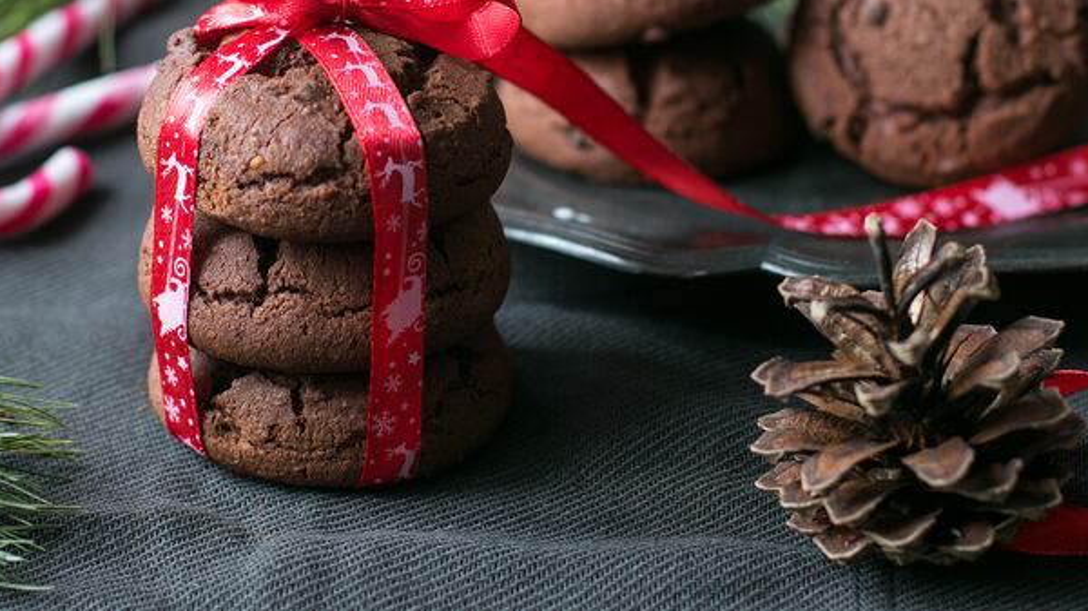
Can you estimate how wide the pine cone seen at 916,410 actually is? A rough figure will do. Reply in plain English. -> I'd estimate 56 mm.
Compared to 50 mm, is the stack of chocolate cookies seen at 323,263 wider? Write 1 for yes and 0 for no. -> 1
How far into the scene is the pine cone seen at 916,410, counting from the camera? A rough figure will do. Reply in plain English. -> The depth is 419 mm.
